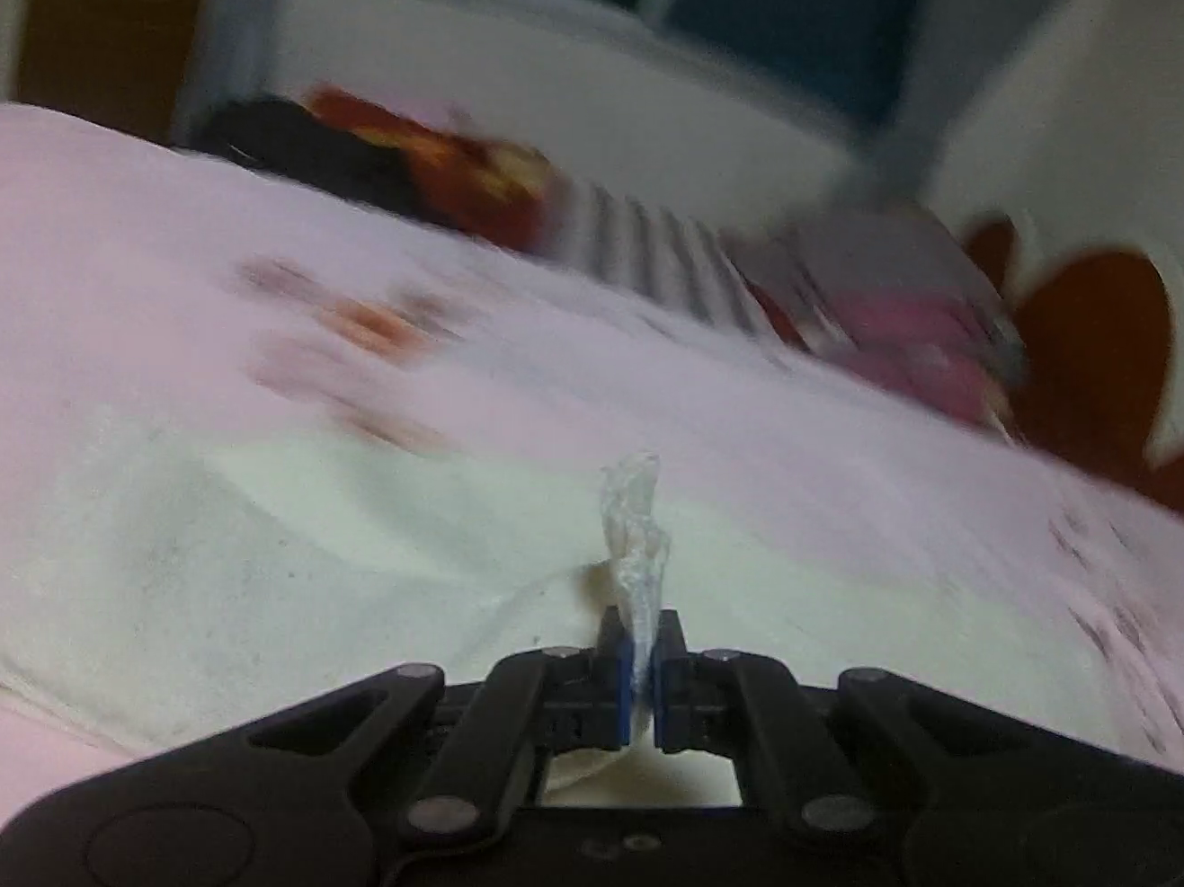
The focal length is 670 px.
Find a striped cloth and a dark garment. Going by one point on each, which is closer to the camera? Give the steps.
Striped cloth: pixel (631, 245), depth ≈ 146.7 cm
Dark garment: pixel (271, 136), depth ≈ 83.2 cm
Depths: 83.2 < 146.7
Closer: dark garment
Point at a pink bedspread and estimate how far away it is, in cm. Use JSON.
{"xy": [92, 253], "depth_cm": 26.2}
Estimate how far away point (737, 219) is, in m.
1.866
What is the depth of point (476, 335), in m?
0.364
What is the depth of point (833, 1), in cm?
152.0
